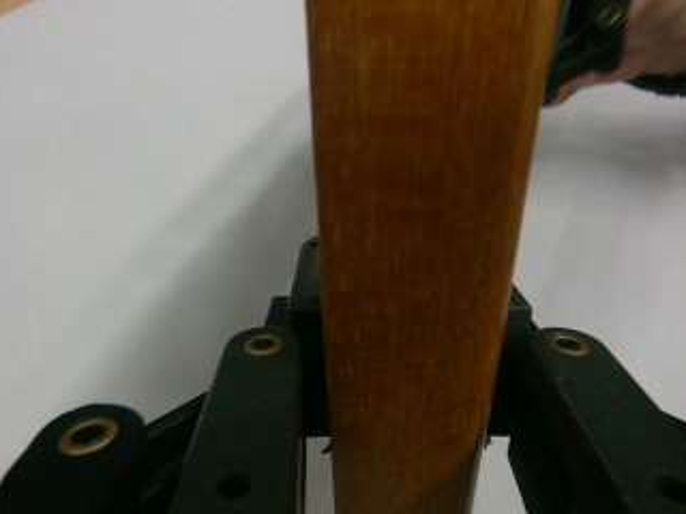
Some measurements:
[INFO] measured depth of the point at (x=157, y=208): 24.7 centimeters
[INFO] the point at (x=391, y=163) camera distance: 5.4 centimeters
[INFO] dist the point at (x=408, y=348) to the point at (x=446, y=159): 2.8 centimeters
